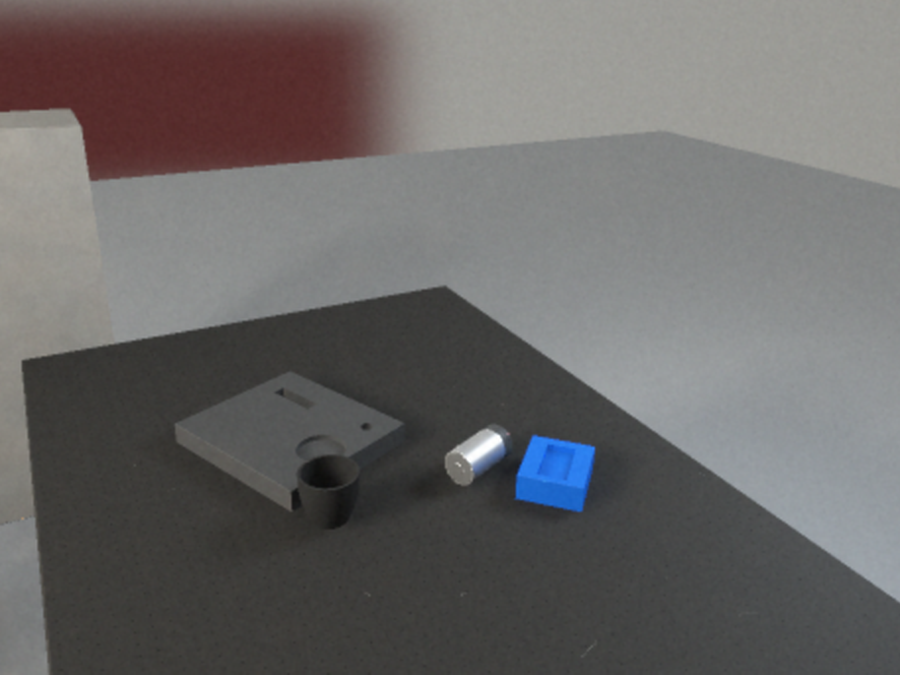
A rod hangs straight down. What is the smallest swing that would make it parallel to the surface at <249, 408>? ~90°
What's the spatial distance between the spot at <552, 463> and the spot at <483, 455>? ~6 cm
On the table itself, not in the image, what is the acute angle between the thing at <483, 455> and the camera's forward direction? ~38°
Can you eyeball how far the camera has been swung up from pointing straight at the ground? ~65°
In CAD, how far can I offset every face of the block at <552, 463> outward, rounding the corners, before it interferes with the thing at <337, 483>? ~14 cm
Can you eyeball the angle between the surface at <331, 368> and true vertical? ~90°
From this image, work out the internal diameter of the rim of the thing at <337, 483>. ~5 cm
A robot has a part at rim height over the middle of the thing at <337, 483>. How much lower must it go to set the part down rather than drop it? ~4 cm
